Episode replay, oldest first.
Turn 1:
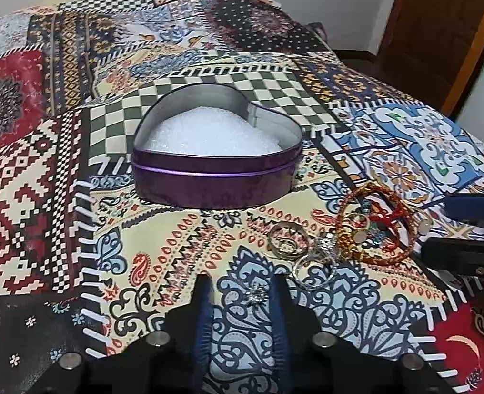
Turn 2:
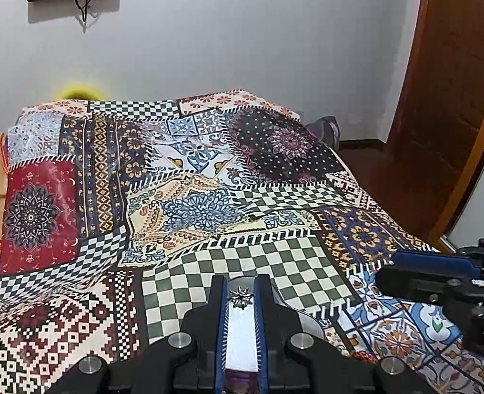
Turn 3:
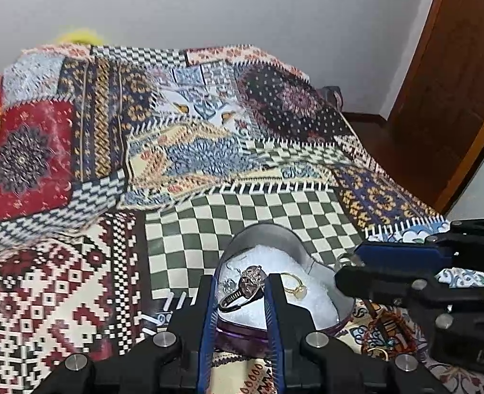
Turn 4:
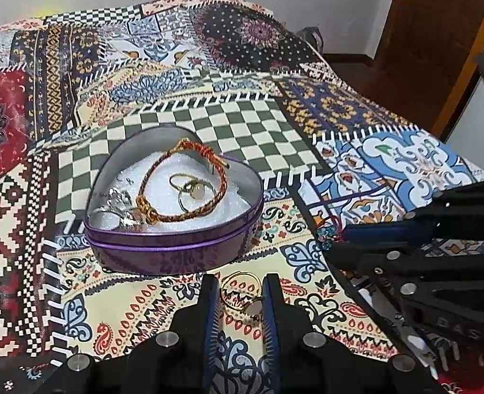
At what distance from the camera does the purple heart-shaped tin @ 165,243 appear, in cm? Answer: 13.5 cm.
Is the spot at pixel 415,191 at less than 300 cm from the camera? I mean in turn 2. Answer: Yes.
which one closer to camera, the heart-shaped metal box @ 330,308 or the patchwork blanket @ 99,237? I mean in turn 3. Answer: The heart-shaped metal box is nearer.
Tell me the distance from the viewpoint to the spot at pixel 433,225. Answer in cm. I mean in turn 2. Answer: It's about 146.9 cm away.
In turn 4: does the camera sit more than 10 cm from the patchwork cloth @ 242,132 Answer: Yes.
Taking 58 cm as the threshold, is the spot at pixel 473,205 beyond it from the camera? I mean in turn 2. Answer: Yes.
